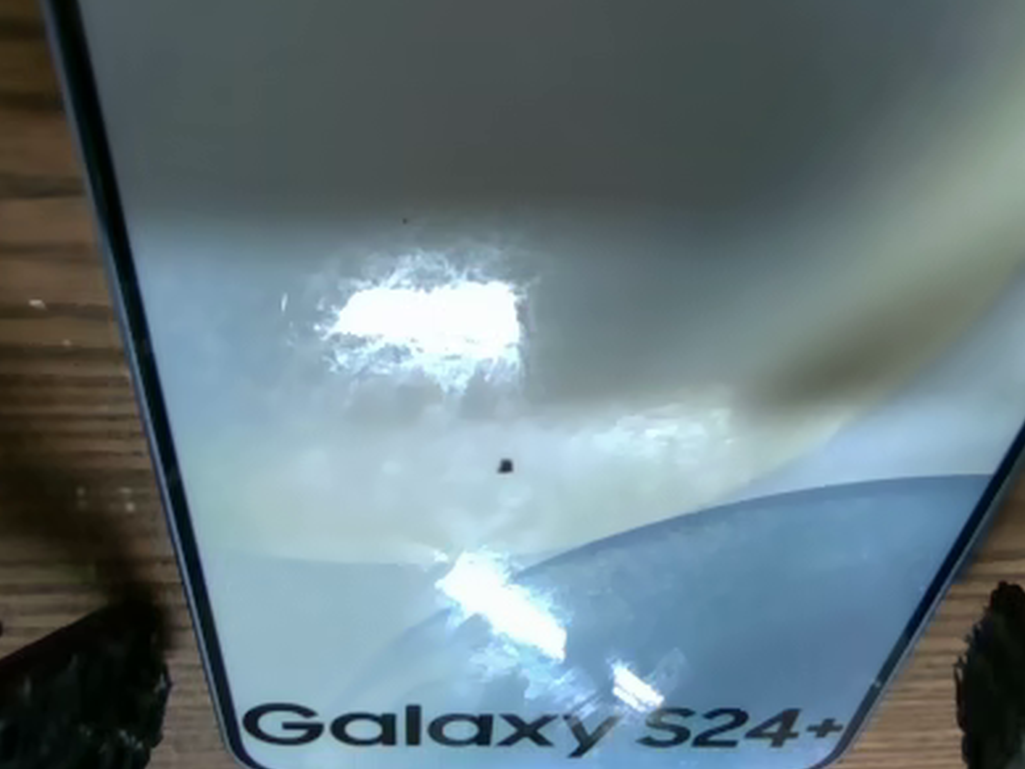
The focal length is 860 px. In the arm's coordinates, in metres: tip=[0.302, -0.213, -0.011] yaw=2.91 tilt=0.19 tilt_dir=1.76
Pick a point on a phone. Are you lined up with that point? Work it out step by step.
Phone: at (638, 180)
Going straight down, the gripper lands at: (564, 647)
Error right in the picture ≈ 0.005 m
Error up in the picture ≈ 0.058 m
Picture right, in the arm's axes = (cos(yaw), sin(yaw)) = (cos(2.91), sin(2.91)) = (-0.973, 0.230)
Picture up, in the arm's axes = (-sin(yaw), cos(yaw)) = (-0.230, -0.973)
Move = error right × picture right + error up × picture up = 0.005 × (-0.973, 0.230) + 0.058 × (-0.230, -0.973) = (-0.018, -0.055) m
Goal = tip + move = (0.302, -0.213) + (-0.018, -0.055) = (0.284, -0.268) m
Distance to move = √((-0.018)² + (-0.055)²) = 0.058 m
Lined up (within 0.02 m)? 0.058 ≥ 0.02, so no
